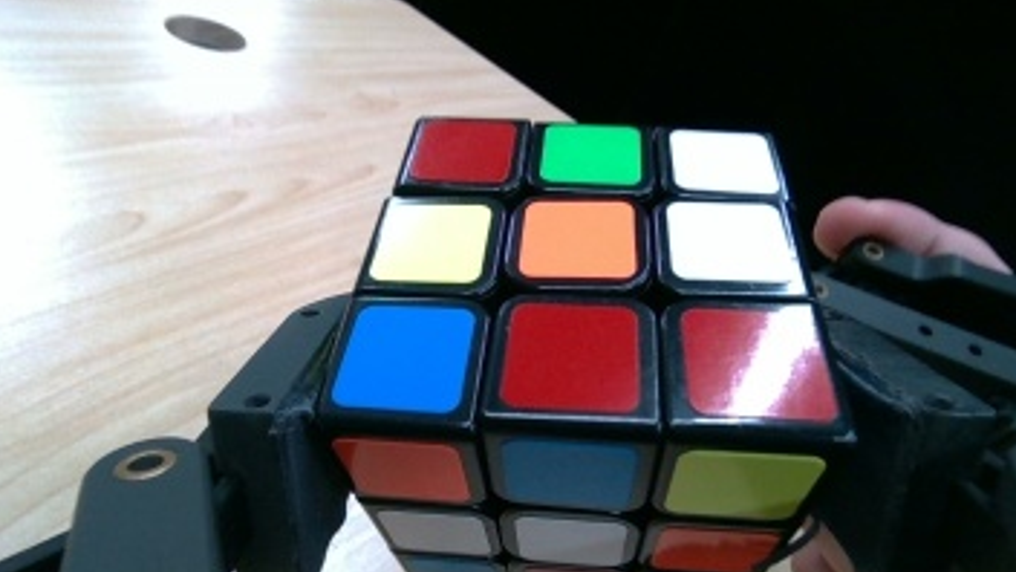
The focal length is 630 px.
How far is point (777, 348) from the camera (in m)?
0.068
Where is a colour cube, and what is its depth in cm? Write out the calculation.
Position in the image: (581, 414)
Edges: (336, 348), (832, 376)
Span in pixels = sqrt((832 - 336)**2 + (376 - 348)**2) = 497 px
Actual span ~ 5.6 cm
Distance = focal length * actual span / span in pixels = 630 * 5.6 / 497 = 7.1 cm
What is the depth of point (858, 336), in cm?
8.5
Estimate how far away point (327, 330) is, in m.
0.090
